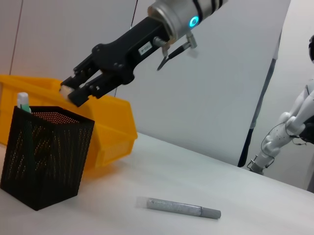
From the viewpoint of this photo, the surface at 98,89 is 16 inches away.
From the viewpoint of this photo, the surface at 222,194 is 22 inches away.
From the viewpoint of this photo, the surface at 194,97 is 33 inches away.
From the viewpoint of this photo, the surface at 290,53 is 90 inches away.
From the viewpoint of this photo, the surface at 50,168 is 14 inches away.
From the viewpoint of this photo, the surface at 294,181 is 89 inches away.
